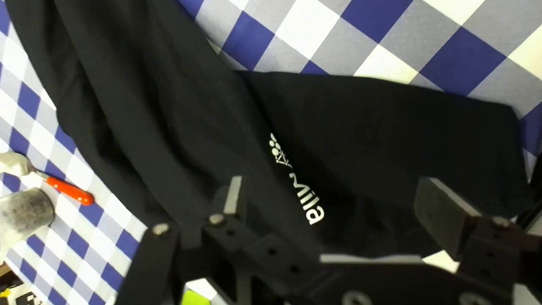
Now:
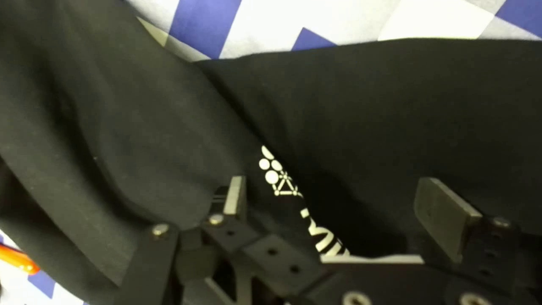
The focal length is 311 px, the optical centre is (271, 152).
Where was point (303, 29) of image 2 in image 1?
[309, 61]
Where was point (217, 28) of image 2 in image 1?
[255, 50]
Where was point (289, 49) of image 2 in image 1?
[299, 72]
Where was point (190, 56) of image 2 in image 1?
[234, 66]
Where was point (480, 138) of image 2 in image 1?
[402, 141]
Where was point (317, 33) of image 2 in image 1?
[318, 65]
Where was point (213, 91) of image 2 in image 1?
[249, 93]
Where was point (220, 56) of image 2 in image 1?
[254, 69]
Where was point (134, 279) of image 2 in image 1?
on the gripper
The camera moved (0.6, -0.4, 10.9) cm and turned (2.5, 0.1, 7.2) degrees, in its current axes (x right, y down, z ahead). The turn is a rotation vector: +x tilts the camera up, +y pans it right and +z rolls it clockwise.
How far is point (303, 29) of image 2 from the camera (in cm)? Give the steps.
Match in image 1: (309, 61)
Lens distortion: small
Without the rotation = (309, 61) rotated by (-2.5, -0.1, -7.2) degrees = (297, 72)
Parallax in y = 72 - 29 = 43 px
Pixels from centre = 72 - 152 = -80 px
Depth = (focal length · move down - pixels from centre · move ahead) / parallax = (311 · (-0.4) - (-80) · 10.9) / 43 = (-124.4 - (-872)) / 43 = 747.6 / 43 = 17.4 cm
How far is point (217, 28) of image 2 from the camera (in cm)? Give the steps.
Match in image 1: (255, 50)
Lens distortion: small
Without the rotation = (255, 50) rotated by (-2.5, -0.1, -7.2) degrees = (243, 68)
Parallax in y = 68 - 28 = 40 px
Pixels from centre = 68 - 152 = -84 px
Depth = (focal length · move down - pixels from centre · move ahead) / parallax = (311 · (-0.4) - (-84) · 10.9) / 40 = (-124.4 - (-915.6)) / 40 = 791.2 / 40 = 19.8 cm
